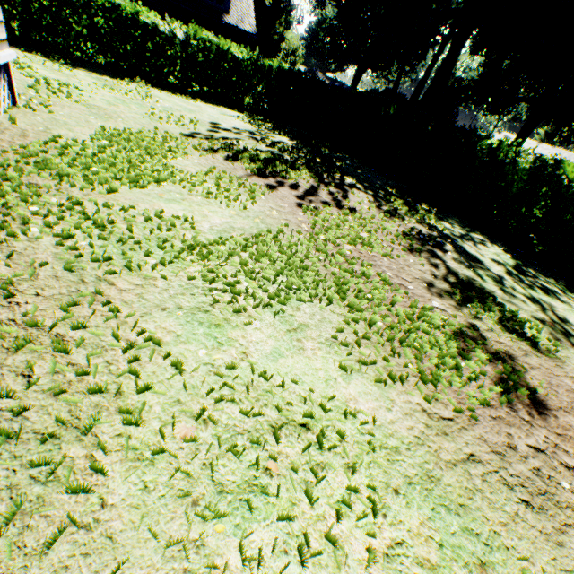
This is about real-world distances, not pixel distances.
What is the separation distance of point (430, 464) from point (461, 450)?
364 millimetres

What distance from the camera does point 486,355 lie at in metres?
3.50

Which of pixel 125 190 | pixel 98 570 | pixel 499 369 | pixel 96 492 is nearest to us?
pixel 98 570

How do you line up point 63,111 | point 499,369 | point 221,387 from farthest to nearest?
point 63,111 → point 499,369 → point 221,387

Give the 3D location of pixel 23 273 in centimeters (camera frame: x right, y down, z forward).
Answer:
(-222, -12, 242)

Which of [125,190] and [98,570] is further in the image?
[125,190]

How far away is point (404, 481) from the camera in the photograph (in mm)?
2074

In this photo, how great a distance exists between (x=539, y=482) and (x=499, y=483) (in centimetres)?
41

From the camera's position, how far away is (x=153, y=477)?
1.66 metres

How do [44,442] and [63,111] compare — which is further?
[63,111]

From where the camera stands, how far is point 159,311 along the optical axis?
2.66m

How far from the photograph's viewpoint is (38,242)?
9.23 feet

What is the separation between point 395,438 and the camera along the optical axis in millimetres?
2314

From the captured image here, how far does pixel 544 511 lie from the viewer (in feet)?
7.15

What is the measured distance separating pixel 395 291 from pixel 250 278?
2.16 meters

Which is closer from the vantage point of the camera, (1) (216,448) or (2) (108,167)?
(1) (216,448)

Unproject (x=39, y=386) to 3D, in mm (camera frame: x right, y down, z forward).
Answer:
(-1603, 641, 1855)

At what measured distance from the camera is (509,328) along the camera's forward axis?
4.31m

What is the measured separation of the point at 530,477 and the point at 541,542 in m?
0.46

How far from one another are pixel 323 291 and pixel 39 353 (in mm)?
2732

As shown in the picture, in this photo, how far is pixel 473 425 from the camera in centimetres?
257

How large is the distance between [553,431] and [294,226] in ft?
13.3

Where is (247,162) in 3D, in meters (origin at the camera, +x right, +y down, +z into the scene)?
(-0.99, -3.08, 7.11)
